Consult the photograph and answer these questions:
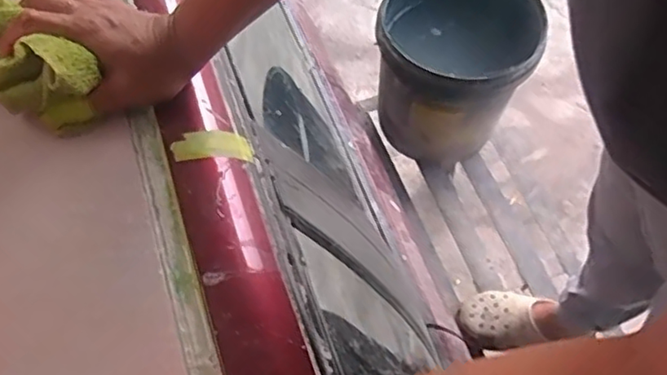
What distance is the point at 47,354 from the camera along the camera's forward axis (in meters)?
0.39

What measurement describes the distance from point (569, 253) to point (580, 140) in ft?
3.83

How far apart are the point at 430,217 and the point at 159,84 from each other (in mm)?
1812

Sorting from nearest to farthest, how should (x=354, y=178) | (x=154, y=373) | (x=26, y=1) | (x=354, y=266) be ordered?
(x=154, y=373), (x=26, y=1), (x=354, y=266), (x=354, y=178)

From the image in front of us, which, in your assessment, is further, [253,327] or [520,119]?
[520,119]

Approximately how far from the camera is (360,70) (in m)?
2.55

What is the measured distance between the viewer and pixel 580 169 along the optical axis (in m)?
2.35

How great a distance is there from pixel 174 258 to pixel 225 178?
7.8 cm

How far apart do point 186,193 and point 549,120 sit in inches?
87.49

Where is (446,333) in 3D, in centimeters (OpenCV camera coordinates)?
(16.1, 21.2, 92.5)

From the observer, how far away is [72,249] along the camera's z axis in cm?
42.7

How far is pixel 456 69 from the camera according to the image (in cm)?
137.9

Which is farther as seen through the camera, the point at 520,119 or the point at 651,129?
the point at 520,119

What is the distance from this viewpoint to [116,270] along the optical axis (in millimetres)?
423

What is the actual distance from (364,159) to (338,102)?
0.12 metres

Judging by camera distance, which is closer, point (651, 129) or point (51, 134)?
point (651, 129)

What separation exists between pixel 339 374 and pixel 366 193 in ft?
1.85

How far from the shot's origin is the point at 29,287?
16.14 inches

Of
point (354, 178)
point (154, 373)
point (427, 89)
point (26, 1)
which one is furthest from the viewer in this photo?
point (427, 89)

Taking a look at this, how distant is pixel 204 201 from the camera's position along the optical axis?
1.502 feet

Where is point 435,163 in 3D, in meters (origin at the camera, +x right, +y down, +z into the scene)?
(0.226, -0.055, 1.434)

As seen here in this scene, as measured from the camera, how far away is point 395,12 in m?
1.34

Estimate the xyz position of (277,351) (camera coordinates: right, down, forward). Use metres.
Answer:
(-0.038, 0.110, 0.414)
